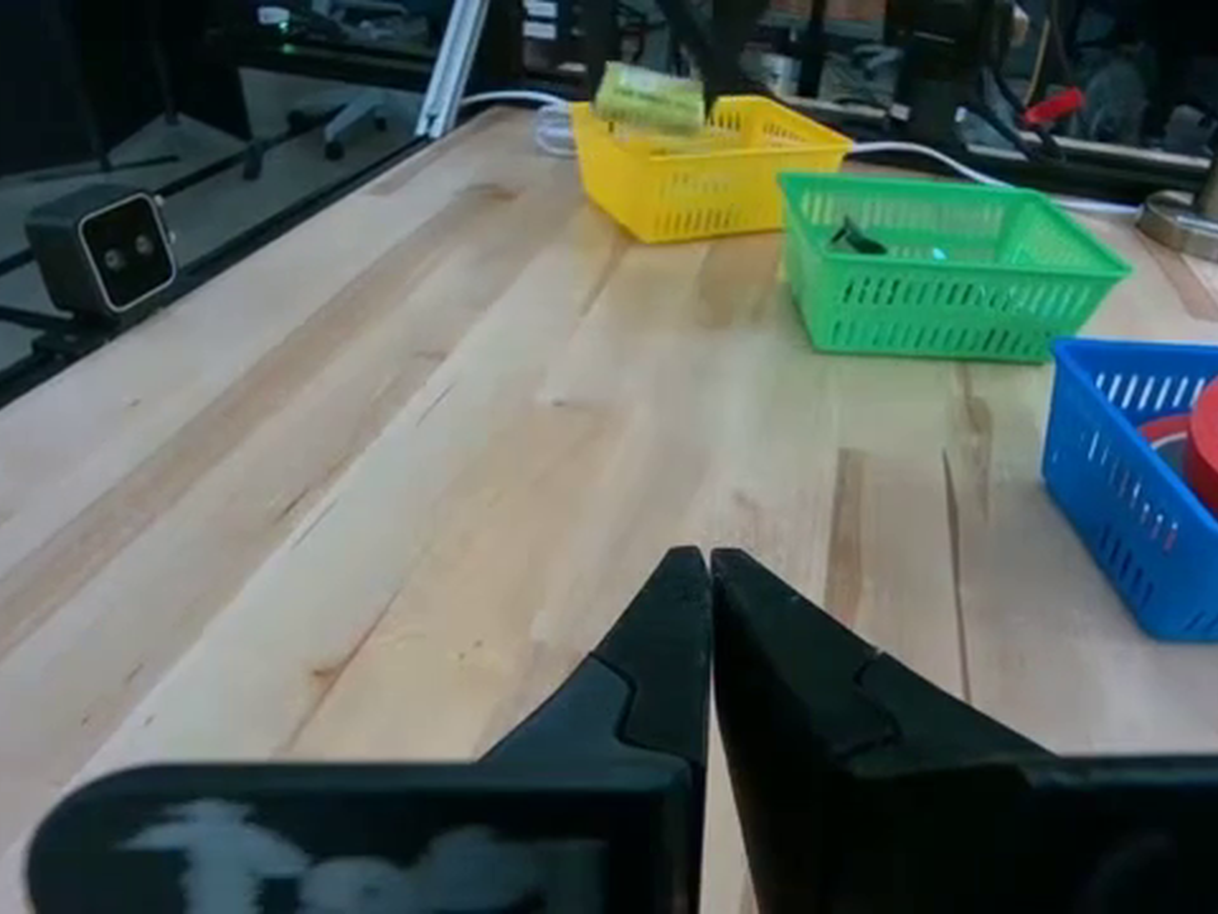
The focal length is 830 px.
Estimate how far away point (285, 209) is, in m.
0.50
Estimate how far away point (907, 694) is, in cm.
6.8
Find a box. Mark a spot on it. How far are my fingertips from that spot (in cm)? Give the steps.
Where the fingertips would meet: pixel (727, 596), depth: about 10.9 cm
Box: pixel (650, 100), depth: about 49.3 cm
Ahead = object depth - fingertip depth = 49.3 - 10.9 = 38.4 cm
Right of the fingertips: about -0.8 cm
Down from the fingertips: about -23.0 cm
Distance = sqrt(ahead^2 + right^2 + down^2) = sqrt(38.4^2 + (-0.8)^2 + (-23.0)^2) = 44.8 cm
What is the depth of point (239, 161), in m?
2.99
